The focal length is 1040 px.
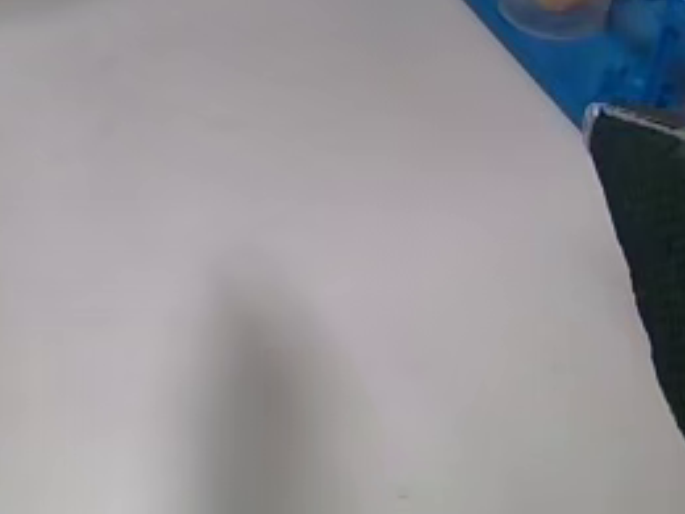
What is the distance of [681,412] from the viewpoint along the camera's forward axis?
0.309ft

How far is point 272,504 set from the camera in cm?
17.3

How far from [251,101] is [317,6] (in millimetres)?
42

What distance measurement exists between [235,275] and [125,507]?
5.3cm

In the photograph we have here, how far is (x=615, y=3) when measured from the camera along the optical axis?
0.832 feet

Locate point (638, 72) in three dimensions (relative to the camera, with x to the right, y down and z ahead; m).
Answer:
(0.065, -0.041, 0.239)

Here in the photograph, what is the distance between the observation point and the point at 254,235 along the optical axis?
0.212m

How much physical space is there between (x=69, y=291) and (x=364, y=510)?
0.227ft

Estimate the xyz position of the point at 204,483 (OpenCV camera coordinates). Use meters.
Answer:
(-0.023, 0.037, 0.175)

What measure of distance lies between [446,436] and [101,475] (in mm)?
59

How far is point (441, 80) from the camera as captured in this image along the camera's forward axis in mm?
253

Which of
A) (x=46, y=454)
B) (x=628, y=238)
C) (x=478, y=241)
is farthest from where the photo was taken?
(x=478, y=241)

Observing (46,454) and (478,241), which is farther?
(478,241)

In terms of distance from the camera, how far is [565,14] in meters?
0.251

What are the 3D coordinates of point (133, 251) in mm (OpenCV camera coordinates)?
(-42, -1, 207)

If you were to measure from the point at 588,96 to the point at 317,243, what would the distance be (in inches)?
2.98

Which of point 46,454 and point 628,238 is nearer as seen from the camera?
point 628,238

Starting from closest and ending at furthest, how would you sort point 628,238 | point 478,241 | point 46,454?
point 628,238, point 46,454, point 478,241

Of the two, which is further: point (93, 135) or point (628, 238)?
point (93, 135)

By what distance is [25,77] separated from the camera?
239mm

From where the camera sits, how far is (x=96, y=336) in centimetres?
19.2

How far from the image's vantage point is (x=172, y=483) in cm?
17.4

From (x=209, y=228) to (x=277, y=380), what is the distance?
4.0 cm
